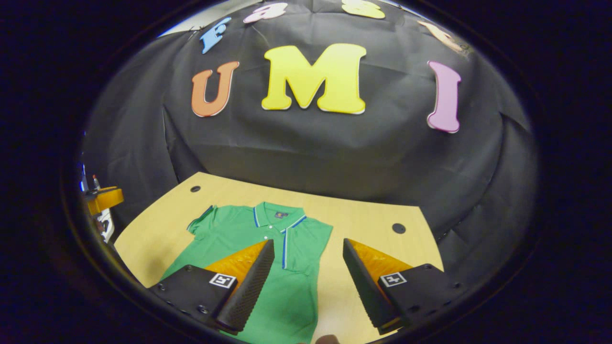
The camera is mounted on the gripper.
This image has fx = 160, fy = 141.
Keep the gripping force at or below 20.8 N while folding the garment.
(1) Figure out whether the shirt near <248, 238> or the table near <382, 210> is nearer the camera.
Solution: The shirt
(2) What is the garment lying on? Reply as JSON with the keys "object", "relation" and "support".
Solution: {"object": "shirt", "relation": "on", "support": "table"}
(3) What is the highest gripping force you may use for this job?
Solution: 20.8 N
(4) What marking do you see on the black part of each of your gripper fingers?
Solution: Each one has a small square black-and-white marker on it.
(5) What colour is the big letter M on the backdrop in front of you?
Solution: The letter M is yellow.
